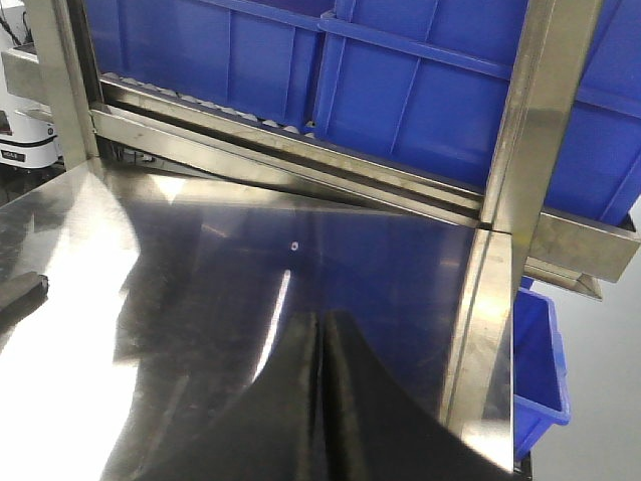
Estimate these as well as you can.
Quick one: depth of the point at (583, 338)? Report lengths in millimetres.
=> 1572mm.
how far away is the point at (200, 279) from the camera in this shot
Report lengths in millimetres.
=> 513mm.
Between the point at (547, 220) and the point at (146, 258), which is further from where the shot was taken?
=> The point at (547, 220).
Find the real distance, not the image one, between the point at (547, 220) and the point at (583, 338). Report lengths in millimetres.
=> 1110mm.
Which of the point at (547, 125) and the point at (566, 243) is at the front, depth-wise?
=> The point at (547, 125).
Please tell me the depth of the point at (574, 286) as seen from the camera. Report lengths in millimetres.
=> 708mm.
